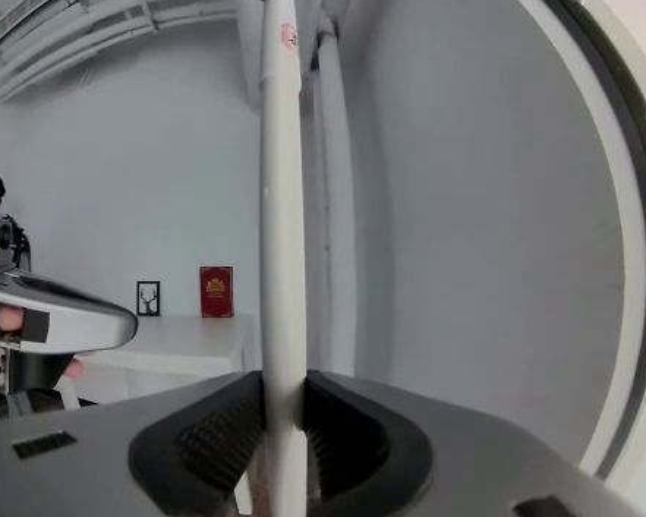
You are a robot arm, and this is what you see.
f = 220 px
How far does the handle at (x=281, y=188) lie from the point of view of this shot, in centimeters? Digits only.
9.5
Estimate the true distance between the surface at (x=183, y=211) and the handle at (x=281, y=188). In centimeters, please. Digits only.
128.4
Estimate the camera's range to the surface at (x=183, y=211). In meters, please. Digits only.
1.096
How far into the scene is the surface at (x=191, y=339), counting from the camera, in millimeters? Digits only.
677
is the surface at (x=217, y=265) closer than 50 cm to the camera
nope
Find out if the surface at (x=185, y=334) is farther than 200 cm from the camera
nope
